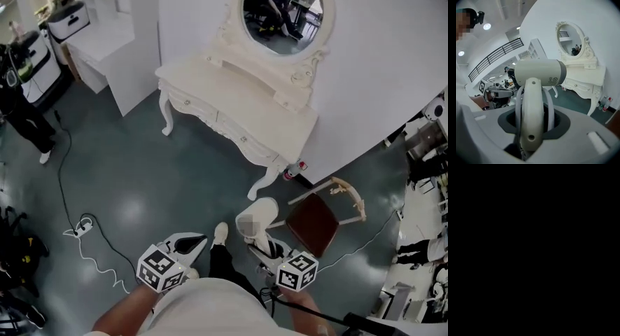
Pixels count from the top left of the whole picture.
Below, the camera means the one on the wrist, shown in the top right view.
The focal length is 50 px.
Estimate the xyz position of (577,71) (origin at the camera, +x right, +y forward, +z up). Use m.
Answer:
(0.597, 0.607, 0.152)

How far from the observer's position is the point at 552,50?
1.141m

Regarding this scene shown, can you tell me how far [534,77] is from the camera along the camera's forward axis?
0.369ft

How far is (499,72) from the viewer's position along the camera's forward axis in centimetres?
466.4

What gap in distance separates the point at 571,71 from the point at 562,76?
0.791 meters

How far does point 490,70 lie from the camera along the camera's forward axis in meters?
3.099

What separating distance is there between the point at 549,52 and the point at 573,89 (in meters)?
1.214

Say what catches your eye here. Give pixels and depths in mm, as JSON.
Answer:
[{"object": "barrel", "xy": [539, 73], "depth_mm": 112}]

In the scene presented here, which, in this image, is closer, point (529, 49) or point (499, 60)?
point (529, 49)

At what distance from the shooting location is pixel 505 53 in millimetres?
3117

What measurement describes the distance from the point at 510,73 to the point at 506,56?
2.485 meters

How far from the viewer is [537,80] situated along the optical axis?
0.109 meters

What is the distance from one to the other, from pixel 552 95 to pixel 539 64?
1613mm

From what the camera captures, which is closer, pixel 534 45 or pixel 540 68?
pixel 540 68

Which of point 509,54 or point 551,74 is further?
point 509,54

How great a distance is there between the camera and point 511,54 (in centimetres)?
324.5

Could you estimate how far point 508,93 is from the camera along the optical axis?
17.6 cm

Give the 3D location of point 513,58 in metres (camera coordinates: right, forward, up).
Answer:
(-2.149, 3.662, 2.065)
